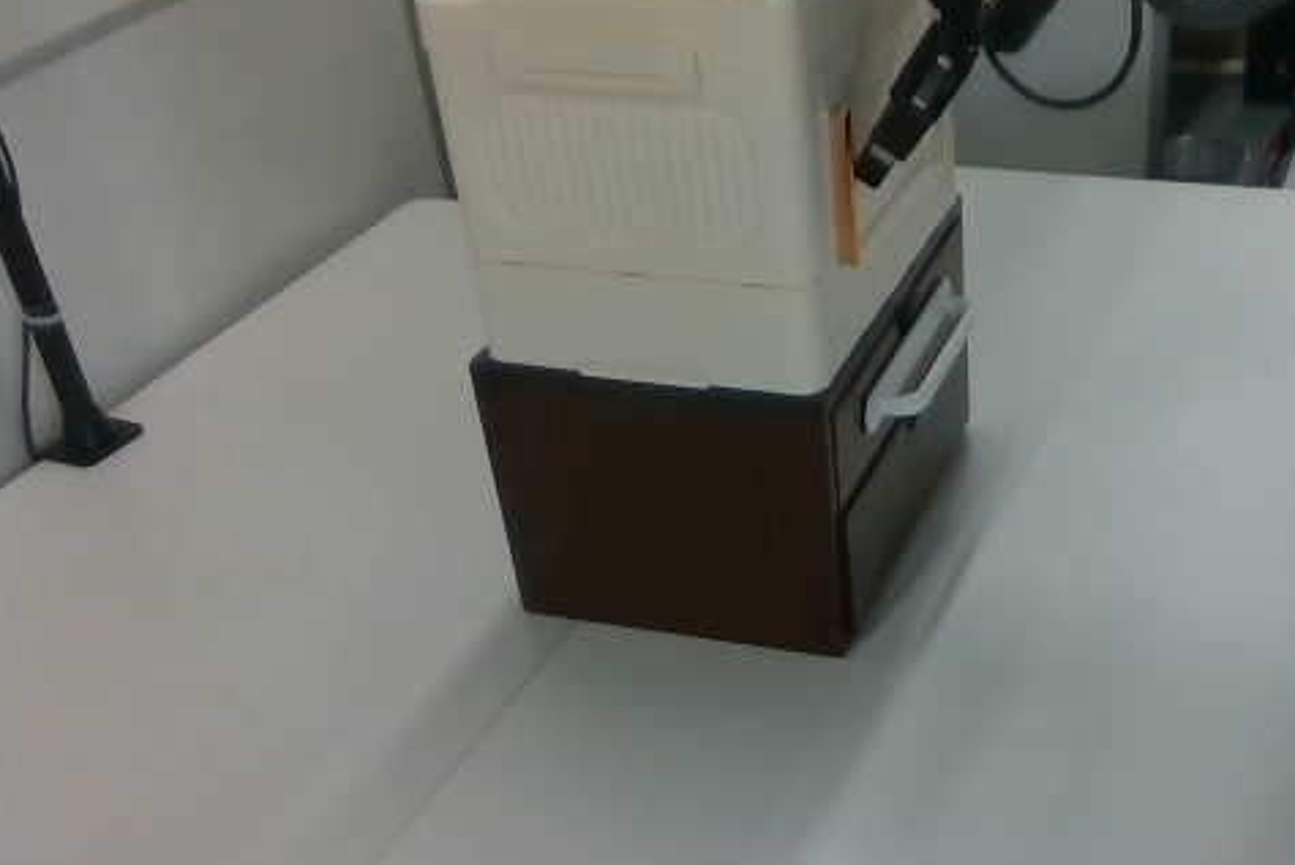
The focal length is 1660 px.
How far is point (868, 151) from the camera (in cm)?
106.7
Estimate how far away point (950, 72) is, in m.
0.988
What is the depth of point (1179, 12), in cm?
84.9
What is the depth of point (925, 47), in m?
1.006
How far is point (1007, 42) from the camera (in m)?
0.982
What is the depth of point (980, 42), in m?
0.978
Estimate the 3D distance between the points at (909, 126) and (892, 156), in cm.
6.0
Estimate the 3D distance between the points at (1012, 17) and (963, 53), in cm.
3.5
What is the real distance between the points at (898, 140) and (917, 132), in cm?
2.7
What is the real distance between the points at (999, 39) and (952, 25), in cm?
2.8
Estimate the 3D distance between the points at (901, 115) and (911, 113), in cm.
1.3
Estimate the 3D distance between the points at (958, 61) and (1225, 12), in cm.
19.5
